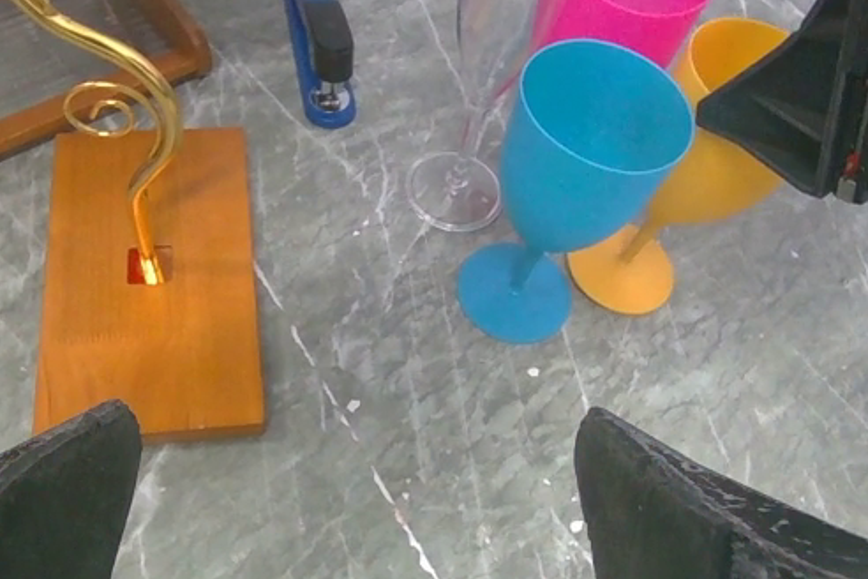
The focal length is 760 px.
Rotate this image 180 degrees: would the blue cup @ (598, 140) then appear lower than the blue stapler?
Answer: No
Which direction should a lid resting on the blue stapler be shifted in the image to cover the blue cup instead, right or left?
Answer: Right
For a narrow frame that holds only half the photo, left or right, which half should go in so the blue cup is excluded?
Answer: Left
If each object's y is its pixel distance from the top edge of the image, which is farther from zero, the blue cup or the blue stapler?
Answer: The blue cup
